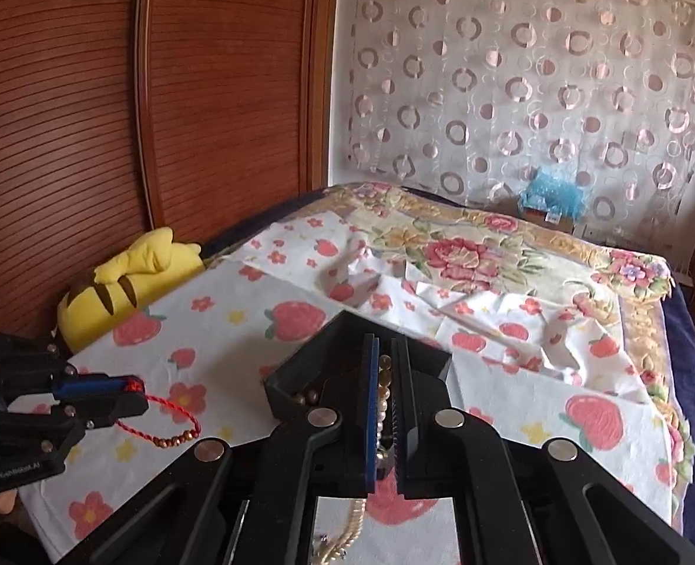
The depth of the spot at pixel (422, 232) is 1.30 m.
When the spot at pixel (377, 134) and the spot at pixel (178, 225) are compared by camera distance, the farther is the spot at pixel (377, 134).
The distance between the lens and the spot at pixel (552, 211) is 1.71 m.
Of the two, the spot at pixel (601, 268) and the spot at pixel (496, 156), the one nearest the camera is the spot at pixel (601, 268).
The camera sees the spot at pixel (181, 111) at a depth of 0.87 m.
